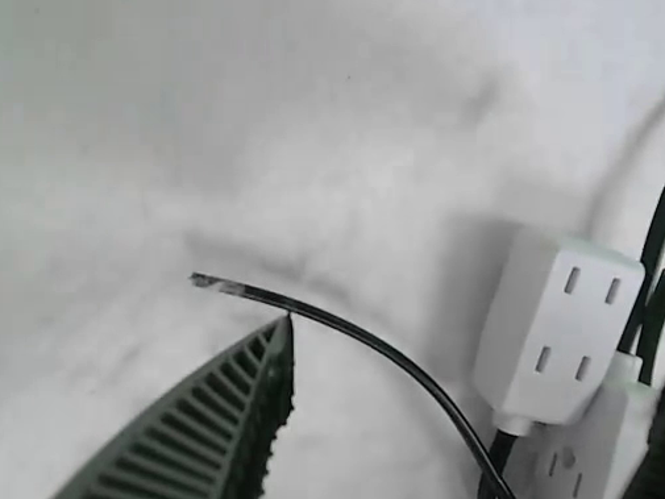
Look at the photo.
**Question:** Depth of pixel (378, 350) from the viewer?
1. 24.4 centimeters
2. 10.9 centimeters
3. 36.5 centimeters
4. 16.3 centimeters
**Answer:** 4. 16.3 centimeters

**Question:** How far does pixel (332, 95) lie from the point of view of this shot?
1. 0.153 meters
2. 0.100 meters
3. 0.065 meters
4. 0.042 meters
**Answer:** 1. 0.153 meters

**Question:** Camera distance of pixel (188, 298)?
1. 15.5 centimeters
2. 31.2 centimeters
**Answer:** 1. 15.5 centimeters

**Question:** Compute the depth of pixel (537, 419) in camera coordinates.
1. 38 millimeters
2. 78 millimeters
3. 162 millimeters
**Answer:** 3. 162 millimeters

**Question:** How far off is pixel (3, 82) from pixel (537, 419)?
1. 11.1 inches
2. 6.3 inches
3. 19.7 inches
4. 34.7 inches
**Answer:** 2. 6.3 inches

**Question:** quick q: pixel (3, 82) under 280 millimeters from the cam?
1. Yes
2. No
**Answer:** 1. Yes

